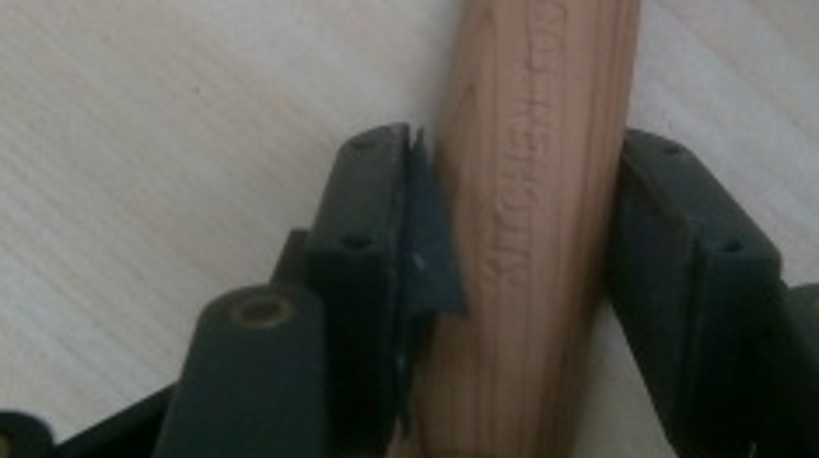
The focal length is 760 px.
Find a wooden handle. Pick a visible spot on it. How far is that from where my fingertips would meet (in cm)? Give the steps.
Where the fingertips would meet: at (496, 180), depth ≈ 11.2 cm
Wooden handle: at (544, 57), depth ≈ 8.6 cm
Forward = object depth − fingertip depth = 8.6 − 11.2 = -2.6 cm
Right of the fingertips ≈ 0.3 cm
Down from the fingertips ≈ -1.5 cm
Total distance = √(forward² + right² + down²) = √((-2.6)² + 0.3² + (-1.5)²) = 3.0 cm
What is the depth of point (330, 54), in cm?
11.7
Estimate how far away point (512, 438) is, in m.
0.080
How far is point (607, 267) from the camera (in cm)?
9.3
